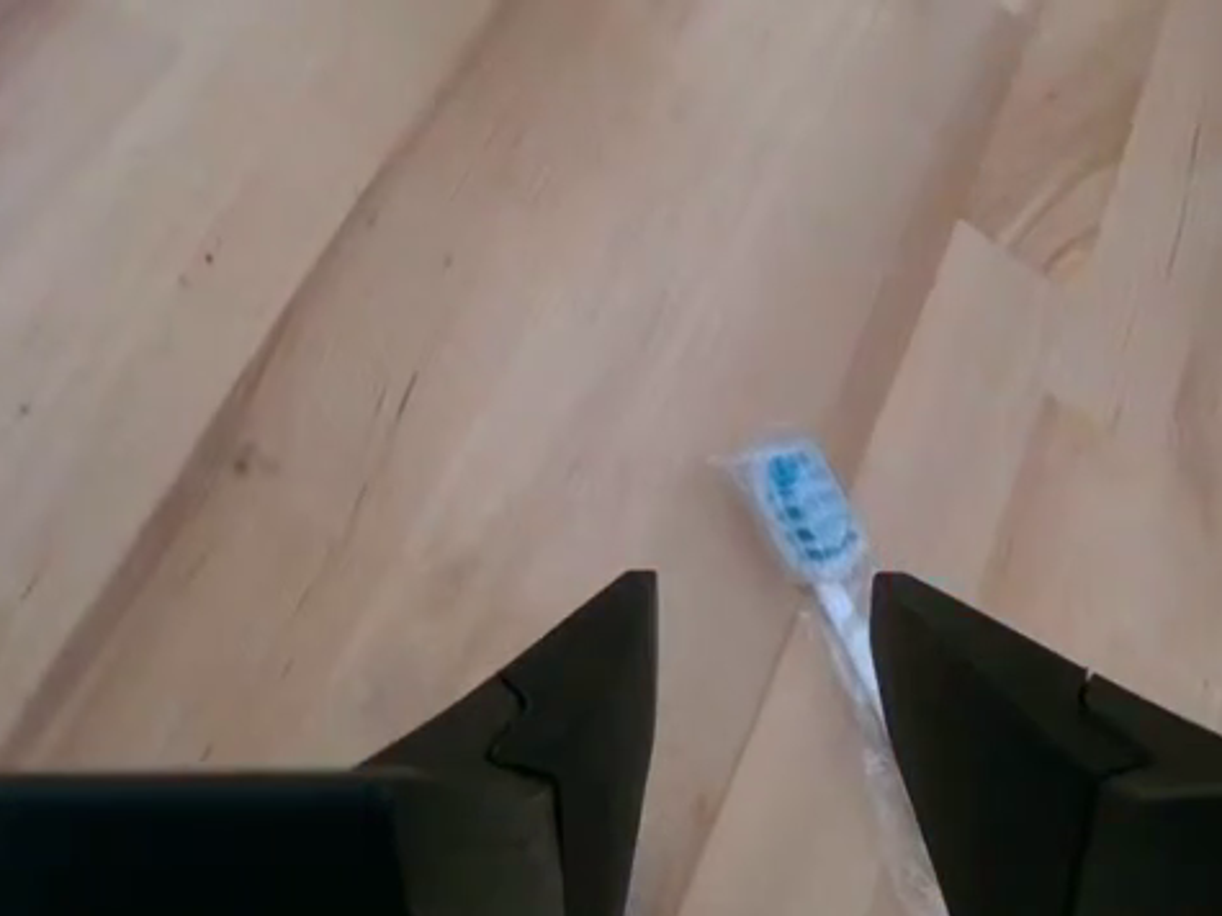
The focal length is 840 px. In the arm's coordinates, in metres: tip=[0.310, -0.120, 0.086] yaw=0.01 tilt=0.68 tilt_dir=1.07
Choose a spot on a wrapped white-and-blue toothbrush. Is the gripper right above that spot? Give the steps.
Wrapped white-and-blue toothbrush: at (803, 526)
Spot straight below the gripper: (596, 640)
Error right in the image ≈ 0.044 m
Error up in the image ≈ 0.026 m
Image right, in the arm's axes = (cos(yaw), sin(yaw)) = (cos(0.01), sin(0.01)) = (1.000, 0.010)
Image up, in the arm's axes = (-sin(yaw), cos(yaw)) = (-0.010, 1.000)
Move = error right × image right + error up × image up = 0.044 × (1.000, 0.010) + 0.026 × (-0.010, 1.000) = (0.044, 0.026) m
Goal = tip + move = (0.310, -0.120) + (0.044, 0.026) = (0.354, -0.094) m
Distance to move = √(0.044² + 0.026²) = 0.051 m
Lined up (within 0.02 m)? 0.051 ≥ 0.02, so no
